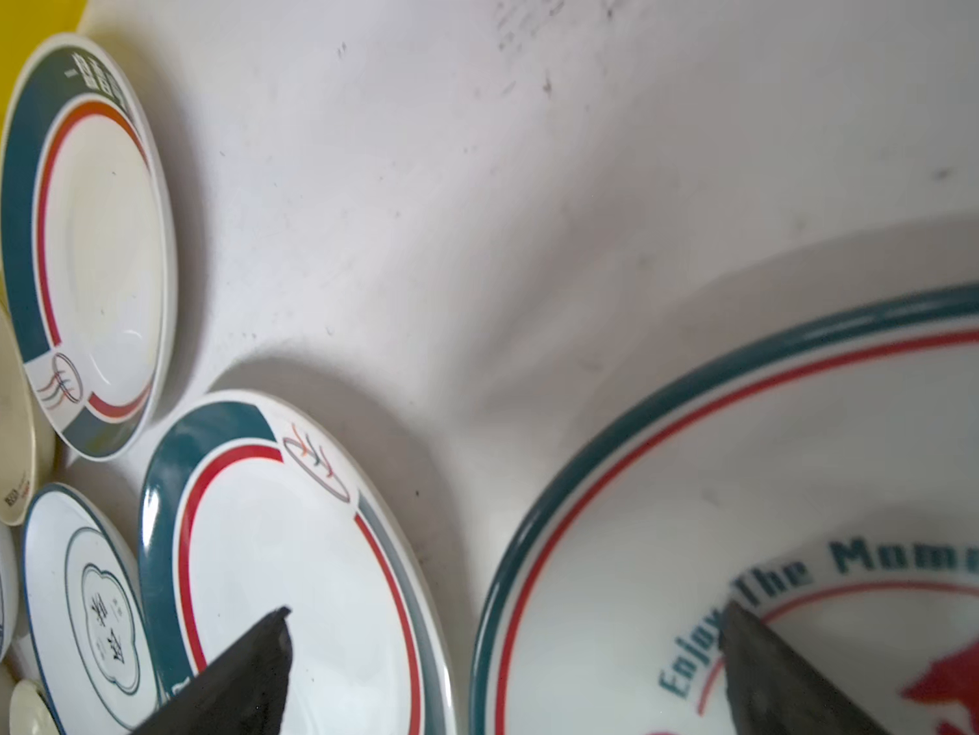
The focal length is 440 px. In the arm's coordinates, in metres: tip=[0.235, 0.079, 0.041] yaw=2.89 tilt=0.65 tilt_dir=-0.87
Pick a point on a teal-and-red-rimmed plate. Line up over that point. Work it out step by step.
Teal-and-red-rimmed plate: at (89, 253)
Where the gripper would land: (542, 590)
Offset right in the picture ≈ -0.265 m
Offset up in the picture ≈ 0.098 m
Picture right, in the arm's axes = (cos(yaw), sin(yaw)) = (cos(2.89), sin(2.89)) = (-0.969, 0.249)
Picture up, in the arm's axes = (-sin(yaw), cos(yaw)) = (-0.249, -0.969)
Move = offset right × picture right + offset up × picture up = -0.265 × (-0.969, 0.249) + 0.098 × (-0.249, -0.969) = (0.232, -0.161) m
New position = tip + move = (0.235, 0.079) + (0.232, -0.161) = (0.467, -0.082) m
Length of the move = √(0.232² + (-0.161)²) = 0.282 m
Lined up to begin with (within 0.02 m)? 0.282 ≥ 0.02, so no
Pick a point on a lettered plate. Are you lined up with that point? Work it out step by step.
Lettered plate: at (911, 442)
Where the gripper would land: (542, 590)
Offset right in the picture ≈ 0.070 m
Offset up in the picture ≈ 0.041 m
Picture right, in the arm's axes = (cos(yaw), sin(yaw)) = (cos(2.89), sin(2.89)) = (-0.969, 0.249)
Picture up, in the arm's axes = (-sin(yaw), cos(yaw)) = (-0.249, -0.969)
Move = offset right × picture right + offset up × picture up = 0.070 × (-0.969, 0.249) + 0.041 × (-0.249, -0.969) = (-0.078, -0.022) m
New position = tip + move = (0.235, 0.079) + (-0.078, -0.022) = (0.157, 0.057) m
Length of the move = √((-0.078)² + (-0.022)²) = 0.081 m
Lined up (within 0.02 m)? 0.081 ≥ 0.02, so no
